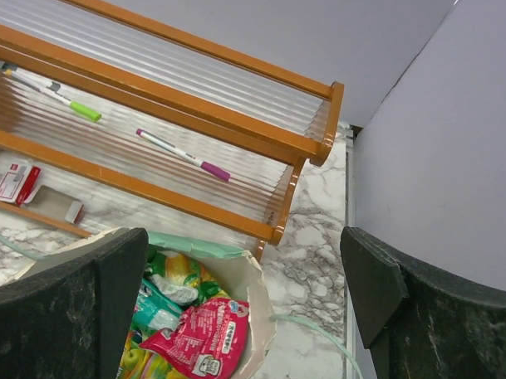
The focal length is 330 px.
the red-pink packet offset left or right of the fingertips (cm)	4.7 left
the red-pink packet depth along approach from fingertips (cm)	0.5
